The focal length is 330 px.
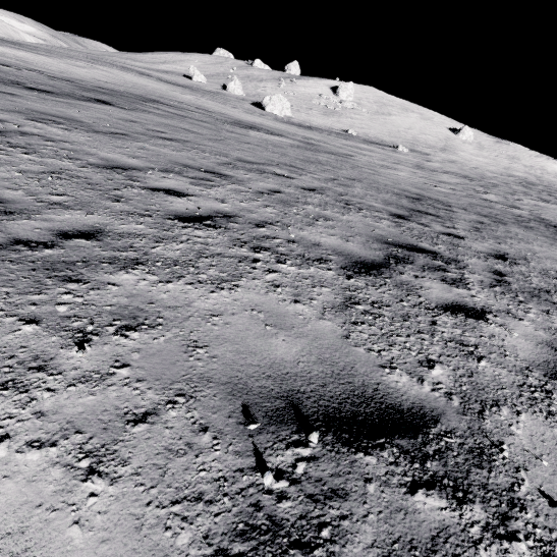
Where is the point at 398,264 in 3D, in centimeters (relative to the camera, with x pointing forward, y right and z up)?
(441, 162, 18)

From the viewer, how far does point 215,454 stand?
1414 mm

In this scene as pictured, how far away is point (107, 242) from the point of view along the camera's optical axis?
293 cm

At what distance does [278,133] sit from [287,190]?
14985mm

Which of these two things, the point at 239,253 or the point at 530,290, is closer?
the point at 239,253

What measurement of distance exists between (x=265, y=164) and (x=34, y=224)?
6.95 meters

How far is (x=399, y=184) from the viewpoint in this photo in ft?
45.4

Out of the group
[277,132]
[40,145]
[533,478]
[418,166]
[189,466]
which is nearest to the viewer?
[189,466]

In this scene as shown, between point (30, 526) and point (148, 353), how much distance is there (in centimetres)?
90

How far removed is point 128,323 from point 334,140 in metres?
30.5

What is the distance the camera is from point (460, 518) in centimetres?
143

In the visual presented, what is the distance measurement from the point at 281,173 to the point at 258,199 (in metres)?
3.23

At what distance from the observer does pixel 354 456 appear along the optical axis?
158 centimetres

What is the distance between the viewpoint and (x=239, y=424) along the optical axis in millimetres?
1583

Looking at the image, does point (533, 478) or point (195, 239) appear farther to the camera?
point (195, 239)

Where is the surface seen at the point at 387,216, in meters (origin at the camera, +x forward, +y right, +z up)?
(7.12, 2.35, 1.33)

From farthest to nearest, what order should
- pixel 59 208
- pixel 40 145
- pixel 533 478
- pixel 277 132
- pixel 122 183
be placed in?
pixel 277 132
pixel 40 145
pixel 122 183
pixel 59 208
pixel 533 478

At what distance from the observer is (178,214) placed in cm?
404

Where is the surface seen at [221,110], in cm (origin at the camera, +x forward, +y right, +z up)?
(2376, -408, 1191)

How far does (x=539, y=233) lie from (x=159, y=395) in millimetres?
13894

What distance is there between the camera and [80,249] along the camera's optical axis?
271 cm

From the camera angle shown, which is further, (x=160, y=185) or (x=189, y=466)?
(x=160, y=185)

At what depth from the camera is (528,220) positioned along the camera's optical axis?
14365mm
